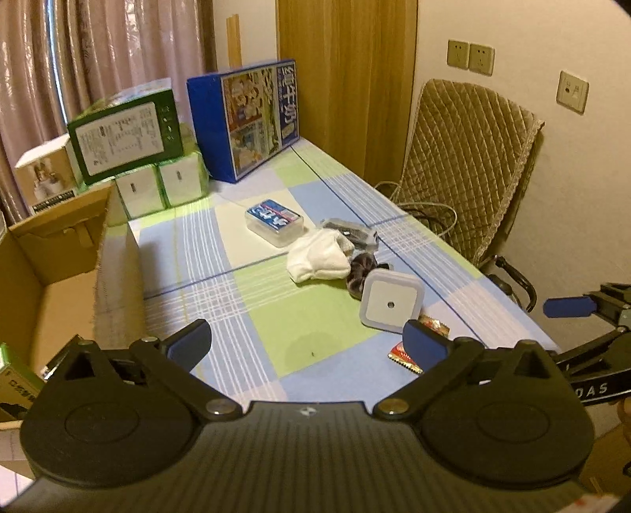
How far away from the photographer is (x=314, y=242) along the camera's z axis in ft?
1.22

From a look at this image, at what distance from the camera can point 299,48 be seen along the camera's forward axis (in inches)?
25.69

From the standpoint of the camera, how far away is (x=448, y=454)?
0.04 m

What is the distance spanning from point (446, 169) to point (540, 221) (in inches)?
13.30

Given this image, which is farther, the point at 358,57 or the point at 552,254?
the point at 358,57

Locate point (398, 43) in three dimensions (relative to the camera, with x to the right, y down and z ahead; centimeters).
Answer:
(29.9, -67.9, 76.0)

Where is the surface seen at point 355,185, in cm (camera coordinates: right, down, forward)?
(9.5, -12.7, 56.9)

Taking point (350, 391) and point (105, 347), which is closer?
point (105, 347)

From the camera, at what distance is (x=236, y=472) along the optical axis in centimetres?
4.0

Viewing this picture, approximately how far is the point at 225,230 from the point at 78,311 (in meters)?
0.27

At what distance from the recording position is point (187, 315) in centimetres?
33.7

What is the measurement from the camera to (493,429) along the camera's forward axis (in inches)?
1.75

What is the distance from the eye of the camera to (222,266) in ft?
1.32

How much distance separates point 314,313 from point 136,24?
147.8 cm

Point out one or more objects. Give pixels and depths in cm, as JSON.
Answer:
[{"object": "table", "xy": [315, 354], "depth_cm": 29.6}, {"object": "box", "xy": [59, 276], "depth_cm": 36.2}]

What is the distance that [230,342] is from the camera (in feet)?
1.02

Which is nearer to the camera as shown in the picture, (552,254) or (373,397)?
(373,397)

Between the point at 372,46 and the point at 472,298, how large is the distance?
2.600ft
